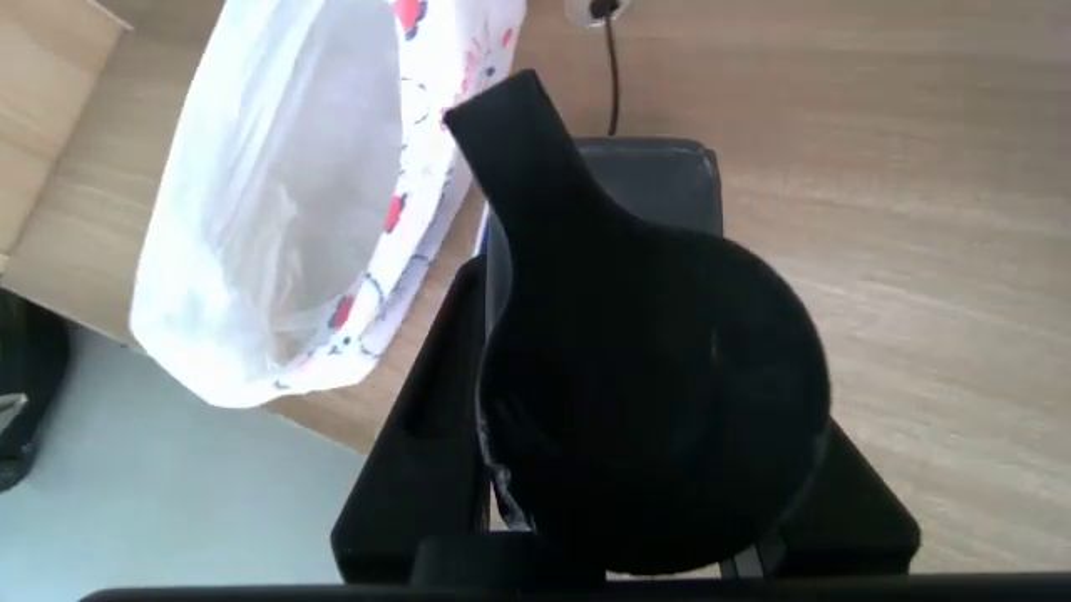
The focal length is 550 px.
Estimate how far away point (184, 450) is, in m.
1.431
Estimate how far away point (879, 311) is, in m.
0.310
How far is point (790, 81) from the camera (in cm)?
36.6
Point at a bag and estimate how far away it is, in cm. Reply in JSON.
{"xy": [313, 158], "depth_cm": 46.3}
